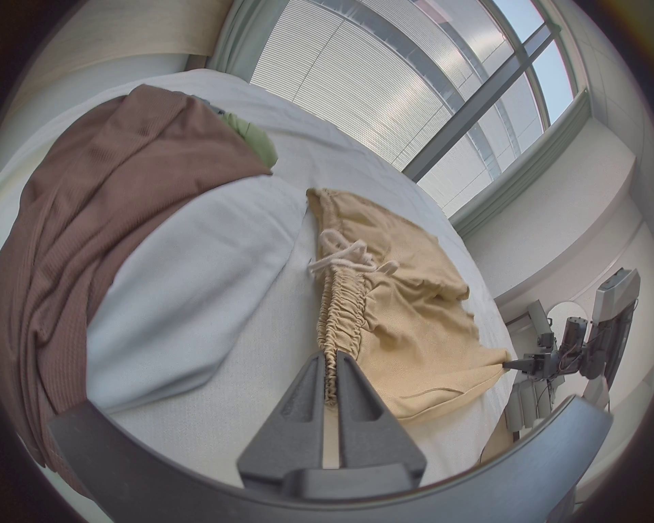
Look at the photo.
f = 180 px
### What's the 3D distance point x=228, y=404 to point x=328, y=135? In centimetres, please. Return JSON.
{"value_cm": 75.5}

### Range to point x=228, y=404? In centimetres, please. Return JSON.
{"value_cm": 9.1}

### What's the z-distance of point x=273, y=186 from the camera? In centimetres, please. Return JSON.
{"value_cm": 18.9}

### Checking: how far is point x=427, y=336 from my camera right now? In centimetres, please. Return JSON.
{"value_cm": 23.1}

